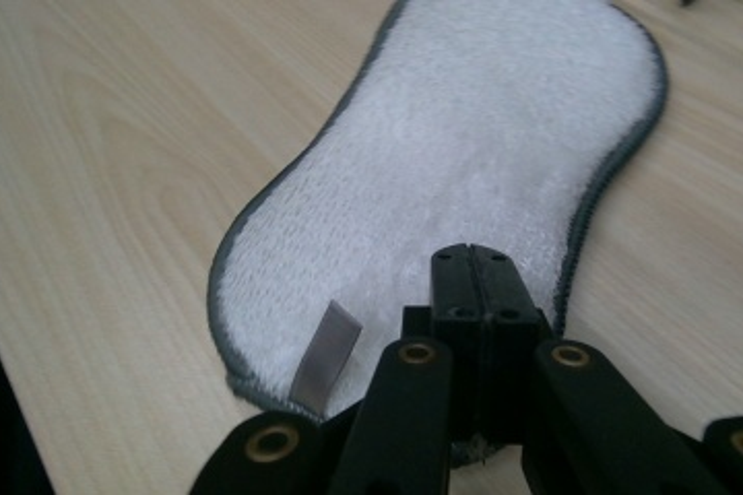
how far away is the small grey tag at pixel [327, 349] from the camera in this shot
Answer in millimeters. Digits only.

114

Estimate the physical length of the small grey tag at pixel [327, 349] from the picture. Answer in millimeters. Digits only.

26

